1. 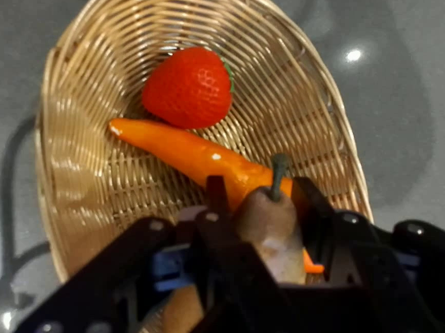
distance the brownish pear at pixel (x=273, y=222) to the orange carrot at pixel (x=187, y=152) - 68mm
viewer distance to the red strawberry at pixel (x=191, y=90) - 190mm
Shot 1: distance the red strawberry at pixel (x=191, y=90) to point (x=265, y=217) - 77mm
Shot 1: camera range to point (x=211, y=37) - 215mm
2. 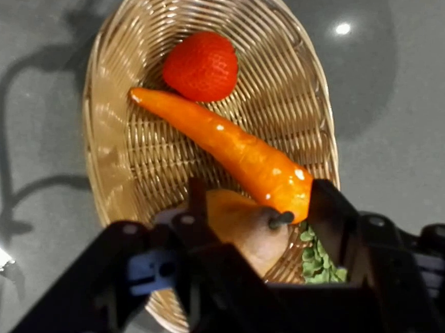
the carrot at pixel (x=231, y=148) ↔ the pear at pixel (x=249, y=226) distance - 73mm
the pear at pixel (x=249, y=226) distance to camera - 179mm
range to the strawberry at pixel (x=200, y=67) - 225mm
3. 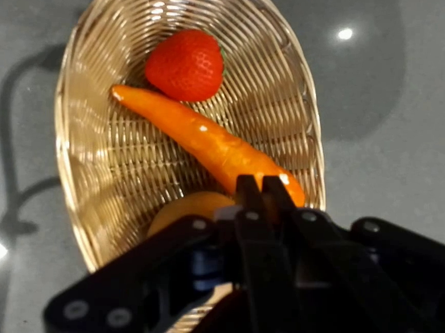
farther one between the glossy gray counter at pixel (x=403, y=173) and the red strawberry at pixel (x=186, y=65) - the glossy gray counter
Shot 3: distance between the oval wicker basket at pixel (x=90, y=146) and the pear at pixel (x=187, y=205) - 66mm
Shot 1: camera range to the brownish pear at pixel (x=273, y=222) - 154mm
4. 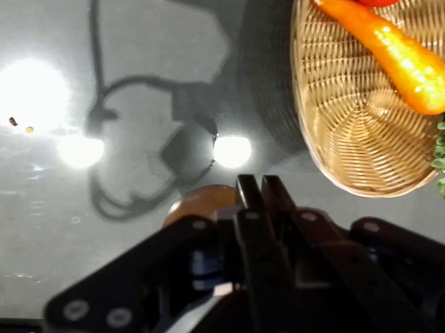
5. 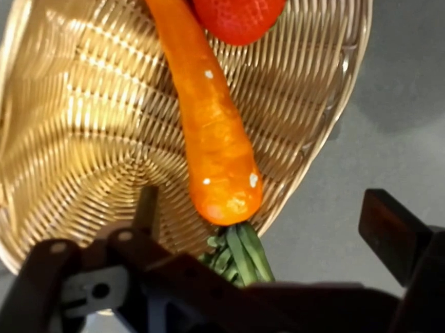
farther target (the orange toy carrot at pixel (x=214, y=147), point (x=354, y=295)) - the orange toy carrot at pixel (x=214, y=147)
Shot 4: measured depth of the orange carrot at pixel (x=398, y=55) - 304mm
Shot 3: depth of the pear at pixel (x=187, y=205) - 222mm
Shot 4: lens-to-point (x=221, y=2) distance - 300mm
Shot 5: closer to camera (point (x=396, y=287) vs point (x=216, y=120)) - point (x=216, y=120)
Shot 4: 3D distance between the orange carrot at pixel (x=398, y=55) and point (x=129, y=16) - 211mm
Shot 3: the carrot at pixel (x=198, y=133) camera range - 232mm
